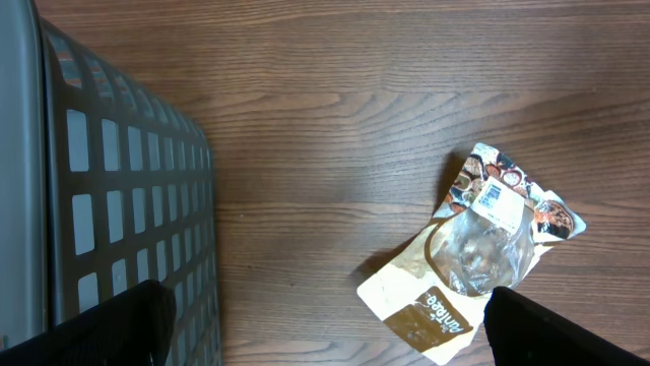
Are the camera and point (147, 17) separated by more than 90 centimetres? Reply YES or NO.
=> NO
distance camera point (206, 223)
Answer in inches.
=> 12.4 inches
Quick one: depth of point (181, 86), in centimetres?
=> 37.8 centimetres
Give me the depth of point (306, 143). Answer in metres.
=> 0.374 metres
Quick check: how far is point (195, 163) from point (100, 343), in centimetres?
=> 23.7 centimetres
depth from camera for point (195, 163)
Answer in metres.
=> 0.290 metres
